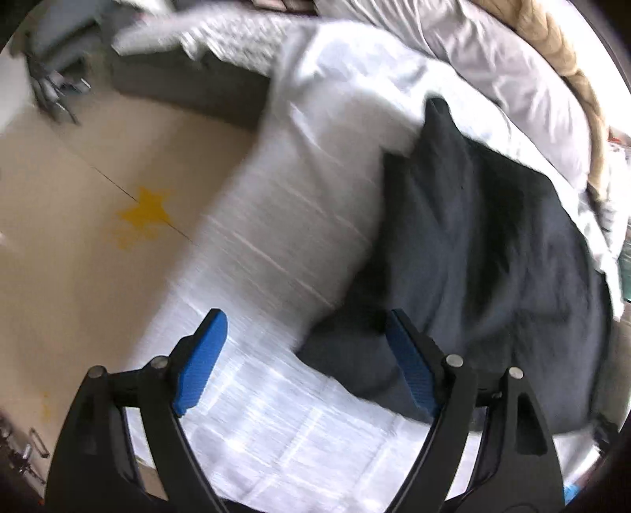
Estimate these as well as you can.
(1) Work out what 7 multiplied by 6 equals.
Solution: It equals 42.
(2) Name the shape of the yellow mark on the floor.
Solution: The yellow mark is shaped like a star.
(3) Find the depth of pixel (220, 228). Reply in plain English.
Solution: The estimated depth of pixel (220, 228) from the camera is 17.6 centimeters.
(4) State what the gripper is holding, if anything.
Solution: The gripper's jaws are open and it doesn't appear to be holding anything.
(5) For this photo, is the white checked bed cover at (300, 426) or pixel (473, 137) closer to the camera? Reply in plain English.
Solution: Of the white checked bed cover at (300, 426) and pixel (473, 137), the one in front from the camera's view is the white checked bed cover at (300, 426).
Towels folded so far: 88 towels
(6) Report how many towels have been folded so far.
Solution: 88 towels
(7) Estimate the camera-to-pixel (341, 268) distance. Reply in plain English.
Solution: Seen from the camera, pixel (341, 268) lies at a depth of 17.6 centimeters.
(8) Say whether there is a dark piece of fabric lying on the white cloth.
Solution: Yes, a dark piece of fabric is lying on the white cloth.
